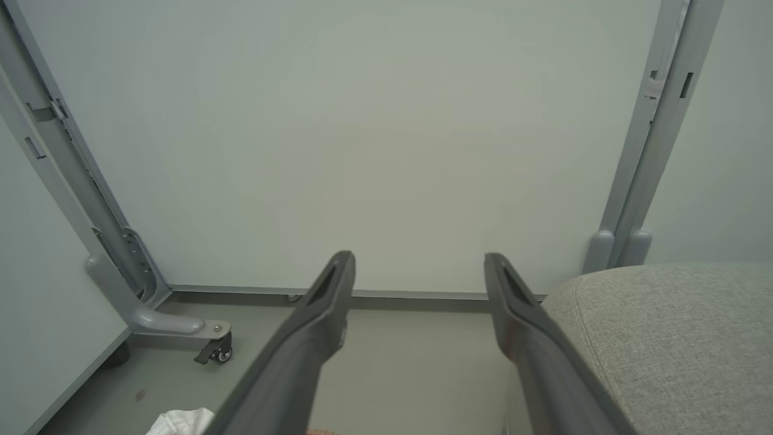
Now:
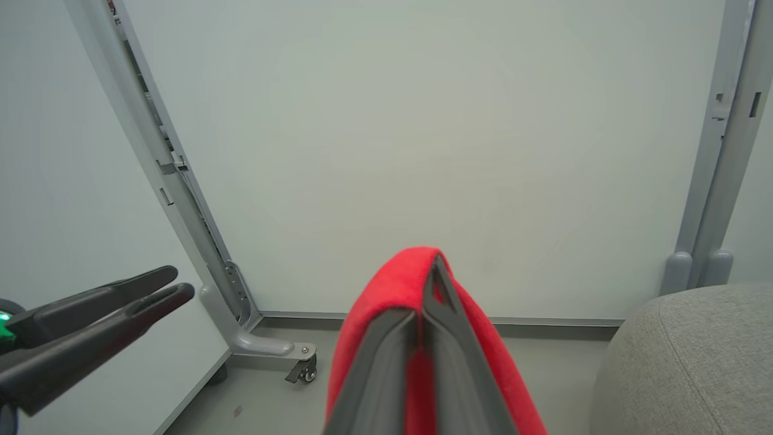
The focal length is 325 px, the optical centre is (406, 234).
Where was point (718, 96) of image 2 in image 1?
[653, 73]
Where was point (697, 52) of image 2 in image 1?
[637, 24]
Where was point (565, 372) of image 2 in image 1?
[490, 346]
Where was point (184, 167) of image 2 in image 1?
[63, 112]
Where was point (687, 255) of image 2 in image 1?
[609, 234]
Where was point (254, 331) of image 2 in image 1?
[160, 307]
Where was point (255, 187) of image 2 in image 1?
[152, 141]
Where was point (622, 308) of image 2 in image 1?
[545, 283]
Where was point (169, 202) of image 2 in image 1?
[38, 155]
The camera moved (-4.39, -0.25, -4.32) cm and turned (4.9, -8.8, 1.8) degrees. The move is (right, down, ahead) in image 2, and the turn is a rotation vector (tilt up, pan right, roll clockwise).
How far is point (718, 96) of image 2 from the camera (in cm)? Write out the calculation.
In image 1: (653, 73)
Lens distortion: too large to triangulate
Estimated depth ≈ 44.9 cm
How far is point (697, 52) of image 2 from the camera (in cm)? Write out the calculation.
In image 1: (637, 24)
Lens distortion: too large to triangulate
Estimated depth ≈ 43.1 cm
